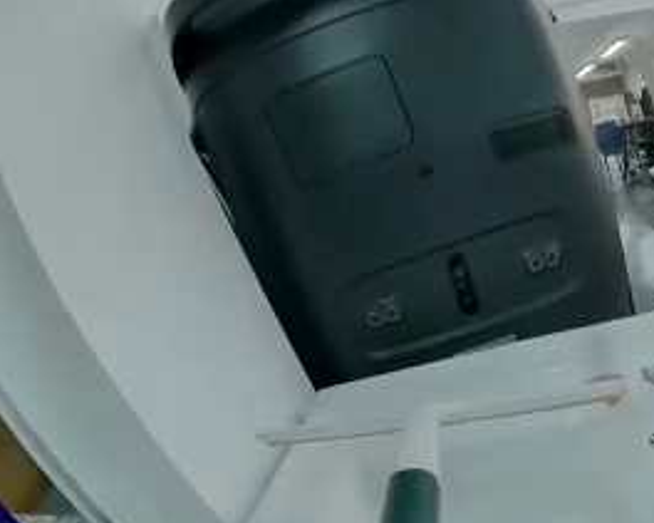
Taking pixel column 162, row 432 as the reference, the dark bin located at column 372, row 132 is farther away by 187 mm.
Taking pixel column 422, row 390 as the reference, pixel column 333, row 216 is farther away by 137 mm.
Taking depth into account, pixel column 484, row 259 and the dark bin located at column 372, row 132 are 208 mm apart.
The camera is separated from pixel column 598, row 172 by 454 mm.
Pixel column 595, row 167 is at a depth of 451 mm.
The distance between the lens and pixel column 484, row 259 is 464 mm.
